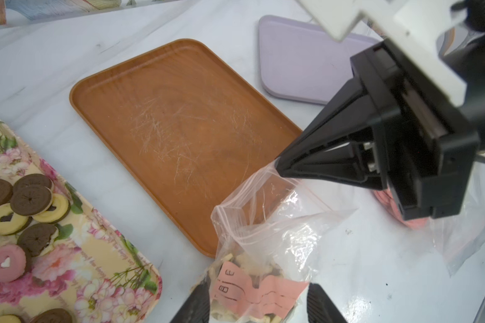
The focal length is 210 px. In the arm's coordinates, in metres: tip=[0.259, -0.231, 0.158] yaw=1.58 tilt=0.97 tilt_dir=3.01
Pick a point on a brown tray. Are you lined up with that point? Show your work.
Brown tray: pixel (190, 128)
Going straight down, the gripper lands at: (232, 296)
Gap right in the picture ≈ -0.071 m
Gap up in the picture ≈ 0.199 m
Picture right, in the arm's axes = (cos(yaw), sin(yaw)) = (cos(1.58), sin(1.58)) = (-0.009, 1.000)
Picture up, in the arm's axes = (-sin(yaw), cos(yaw)) = (-1.000, -0.009)
Move = gap right · picture right + gap up · picture up = -0.071 · (-0.009, 1.000) + 0.199 · (-1.000, -0.009) = (-0.198, -0.073) m
Goal = tip + move = (0.259, -0.231) + (-0.198, -0.073) = (0.061, -0.304) m
Distance to move = √((-0.198)² + (-0.073)²) = 0.211 m
Lined up (within 0.02 m)? 0.211 ≥ 0.02, so no
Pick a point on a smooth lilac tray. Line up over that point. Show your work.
Smooth lilac tray: pixel (304, 61)
Going straight down, the gripper lands at: (232, 296)
Gap right in the picture ≈ 0.123 m
Gap up in the picture ≈ 0.391 m
Picture right, in the arm's axes = (cos(yaw), sin(yaw)) = (cos(1.58), sin(1.58)) = (-0.009, 1.000)
Picture up, in the arm's axes = (-sin(yaw), cos(yaw)) = (-1.000, -0.009)
Move = gap right · picture right + gap up · picture up = 0.123 · (-0.009, 1.000) + 0.391 · (-1.000, -0.009) = (-0.392, 0.119) m
Goal = tip + move = (0.259, -0.231) + (-0.392, 0.119) = (-0.133, -0.112) m
Distance to move = √((-0.392)² + 0.119²) = 0.410 m
Lined up to begin with (within 0.02 m)? 0.410 ≥ 0.02, so no
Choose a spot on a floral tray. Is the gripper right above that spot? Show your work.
Floral tray: pixel (94, 277)
Going straight down, the gripper lands at: (232, 296)
Gap right in the picture ≈ -0.136 m
Gap up in the picture ≈ 0.016 m
Picture right, in the arm's axes = (cos(yaw), sin(yaw)) = (cos(1.58), sin(1.58)) = (-0.009, 1.000)
Picture up, in the arm's axes = (-sin(yaw), cos(yaw)) = (-1.000, -0.009)
Move = gap right · picture right + gap up · picture up = -0.136 · (-0.009, 1.000) + 0.016 · (-1.000, -0.009) = (-0.015, -0.136) m
Goal = tip + move = (0.259, -0.231) + (-0.015, -0.136) = (0.244, -0.367) m
Distance to move = √((-0.015)² + (-0.136)²) = 0.137 m
Lined up (within 0.02 m)? 0.137 ≥ 0.02, so no
